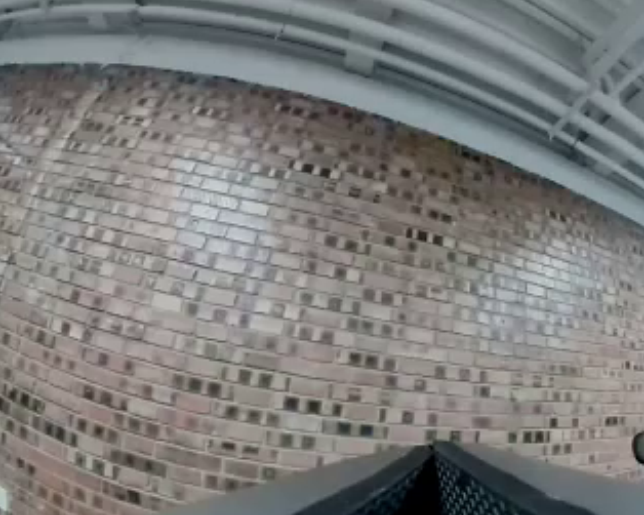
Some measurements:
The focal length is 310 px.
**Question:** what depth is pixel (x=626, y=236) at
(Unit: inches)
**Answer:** Roughly 53.2 inches.

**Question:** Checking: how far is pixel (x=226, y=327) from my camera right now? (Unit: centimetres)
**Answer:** Depth: 111.2 centimetres.

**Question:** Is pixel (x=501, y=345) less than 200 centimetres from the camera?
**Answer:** yes

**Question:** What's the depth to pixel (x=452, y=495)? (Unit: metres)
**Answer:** Pixel (x=452, y=495) sits about 0.075 metres away.

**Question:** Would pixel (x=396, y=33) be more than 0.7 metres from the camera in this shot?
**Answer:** yes

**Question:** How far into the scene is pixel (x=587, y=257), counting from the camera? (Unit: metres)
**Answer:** It's 1.270 metres away.

